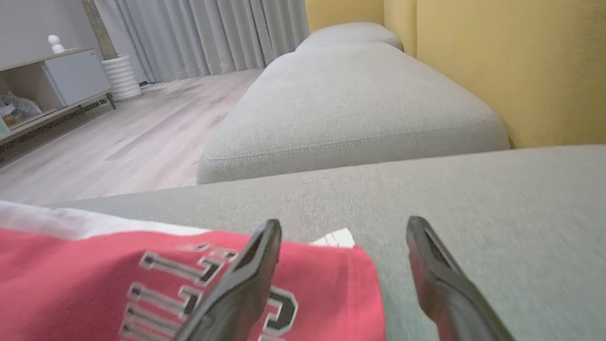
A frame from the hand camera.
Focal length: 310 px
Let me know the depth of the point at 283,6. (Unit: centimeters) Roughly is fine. 334
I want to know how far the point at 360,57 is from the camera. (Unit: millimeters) 998
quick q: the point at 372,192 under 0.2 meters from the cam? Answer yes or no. No
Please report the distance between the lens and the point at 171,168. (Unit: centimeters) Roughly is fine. 146
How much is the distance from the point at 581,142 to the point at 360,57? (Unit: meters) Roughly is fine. 0.70
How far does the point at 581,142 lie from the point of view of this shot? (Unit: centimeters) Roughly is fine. 41
